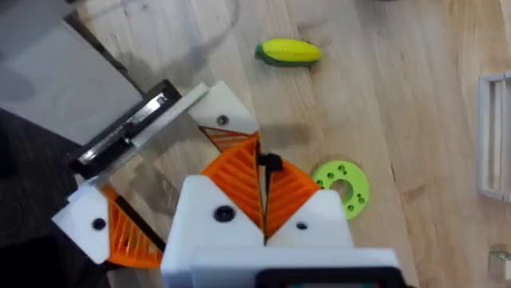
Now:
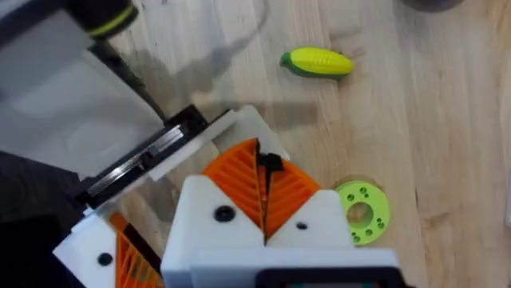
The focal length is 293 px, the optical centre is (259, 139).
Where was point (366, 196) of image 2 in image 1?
[345, 173]
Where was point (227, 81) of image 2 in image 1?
[207, 75]
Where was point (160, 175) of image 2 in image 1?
[142, 142]
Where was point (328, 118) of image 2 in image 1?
[303, 103]
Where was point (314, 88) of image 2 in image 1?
[287, 76]
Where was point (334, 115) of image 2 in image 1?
[309, 100]
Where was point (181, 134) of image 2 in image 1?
[158, 105]
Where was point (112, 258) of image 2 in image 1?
[105, 223]
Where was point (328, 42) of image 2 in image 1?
[297, 34]
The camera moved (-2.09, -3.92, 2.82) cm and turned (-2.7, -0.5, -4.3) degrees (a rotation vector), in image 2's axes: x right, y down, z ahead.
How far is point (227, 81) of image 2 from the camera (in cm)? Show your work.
In image 1: (207, 75)
Lens distortion: small
Corrected for the turn = (207, 75) rotated by (2.7, 0.5, 4.3) degrees = (215, 57)
Disparity in y = 57 - 81 = -24 px
Pixels from centre = 57 - 139 = -82 px
Depth = (focal length × move down - pixels from centre × move ahead) / disparity = (293 × (-3.92) - (-82) × 2.82) / (-24) = (-1148.56 - (-231.24)) / (-24) = -917.32 / (-24) = 38.2 cm
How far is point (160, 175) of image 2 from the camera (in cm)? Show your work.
In image 1: (142, 142)
Lens distortion: small
Corrected for the turn = (142, 142) rotated by (2.7, 0.5, 4.3) degrees = (145, 120)
Disparity in y = 120 - 175 = -55 px
Pixels from centre = 120 - 139 = -19 px
Depth = (focal length × move down - pixels from centre × move ahead) / disparity = (293 × (-3.92) - (-19) × 2.82) / (-55) = (-1148.56 - (-53.58)) / (-55) = -1094.98 / (-55) = 19.9 cm
